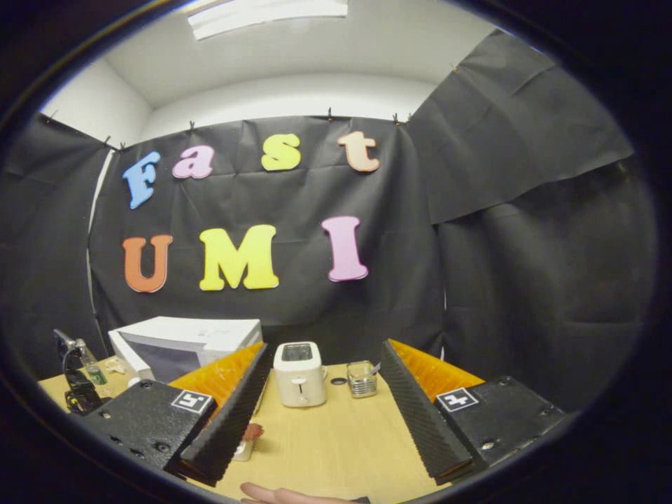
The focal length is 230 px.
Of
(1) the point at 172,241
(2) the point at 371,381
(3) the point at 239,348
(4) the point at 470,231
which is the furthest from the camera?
(1) the point at 172,241

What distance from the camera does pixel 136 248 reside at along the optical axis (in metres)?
0.78

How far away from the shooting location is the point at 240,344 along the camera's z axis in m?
0.45

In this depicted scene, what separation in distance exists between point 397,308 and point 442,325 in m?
0.25

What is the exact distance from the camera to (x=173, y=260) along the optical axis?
2.719 ft

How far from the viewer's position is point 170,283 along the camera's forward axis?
808mm

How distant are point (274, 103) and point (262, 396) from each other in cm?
172.1

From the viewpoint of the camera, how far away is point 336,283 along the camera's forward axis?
0.92m

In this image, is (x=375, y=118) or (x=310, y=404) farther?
(x=375, y=118)

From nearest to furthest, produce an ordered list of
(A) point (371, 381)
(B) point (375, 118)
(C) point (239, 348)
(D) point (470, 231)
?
(C) point (239, 348)
(A) point (371, 381)
(D) point (470, 231)
(B) point (375, 118)

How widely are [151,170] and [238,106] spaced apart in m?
0.72

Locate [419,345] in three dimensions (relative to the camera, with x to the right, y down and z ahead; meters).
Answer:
(0.395, 0.482, 0.900)

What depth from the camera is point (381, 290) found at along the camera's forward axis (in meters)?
0.94

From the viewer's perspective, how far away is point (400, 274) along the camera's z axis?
950 millimetres

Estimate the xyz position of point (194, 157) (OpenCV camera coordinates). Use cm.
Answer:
(-73.6, -58.3, 91.3)

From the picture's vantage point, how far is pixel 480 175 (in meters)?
0.66

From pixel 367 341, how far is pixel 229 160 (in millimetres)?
1193

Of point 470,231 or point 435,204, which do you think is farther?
point 435,204

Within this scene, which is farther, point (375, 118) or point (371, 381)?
point (375, 118)

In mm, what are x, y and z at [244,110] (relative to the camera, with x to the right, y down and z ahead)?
(-551, -1026, 1066)

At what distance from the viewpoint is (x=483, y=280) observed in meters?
0.68

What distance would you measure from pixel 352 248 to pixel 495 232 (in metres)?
0.58

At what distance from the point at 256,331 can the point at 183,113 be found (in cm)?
168.1
